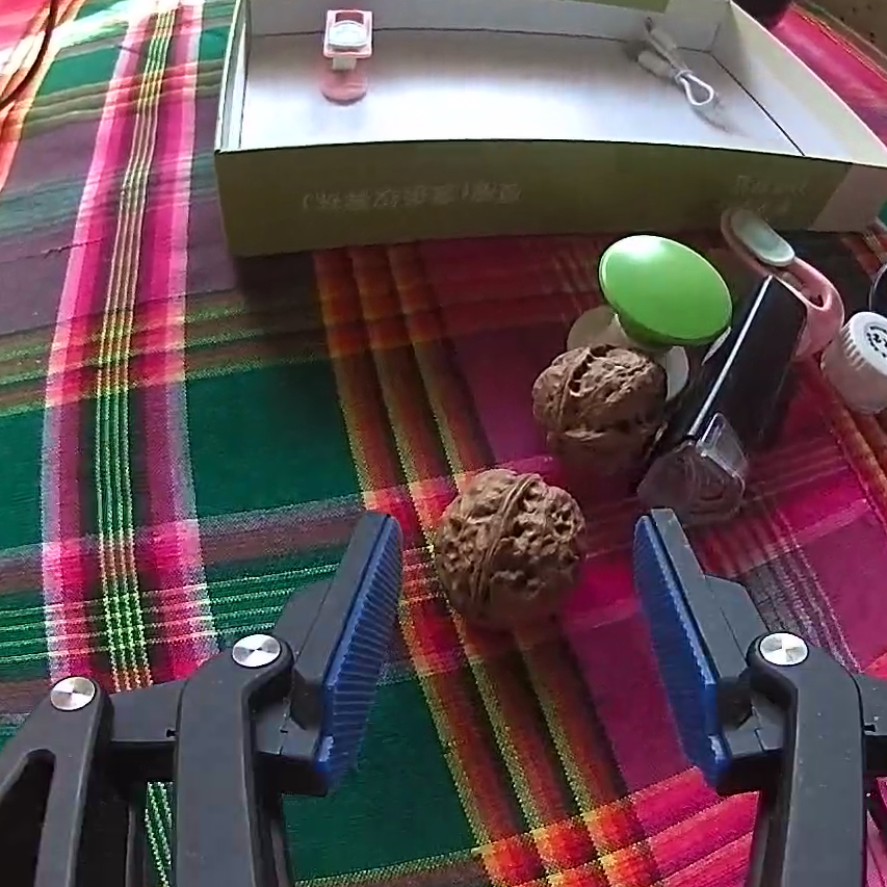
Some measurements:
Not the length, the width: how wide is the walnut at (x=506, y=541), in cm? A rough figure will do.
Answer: My estimate is 3 cm.
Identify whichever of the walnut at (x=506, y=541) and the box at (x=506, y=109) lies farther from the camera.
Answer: The box lies farther out.
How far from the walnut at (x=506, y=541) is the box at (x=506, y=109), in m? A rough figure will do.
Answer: roughly 0.18 m
